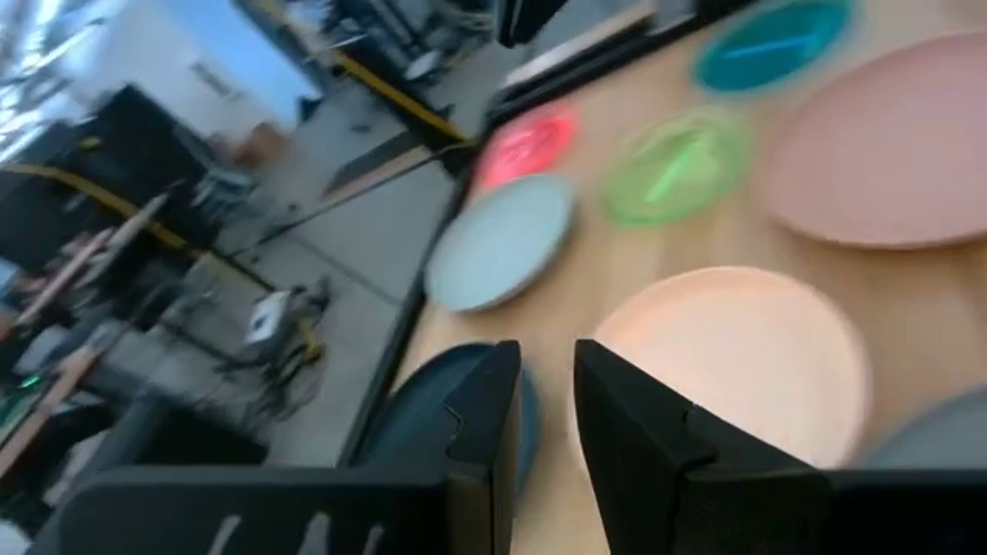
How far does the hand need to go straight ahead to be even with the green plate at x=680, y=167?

About 41.3 centimetres

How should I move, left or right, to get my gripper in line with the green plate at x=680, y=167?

Right

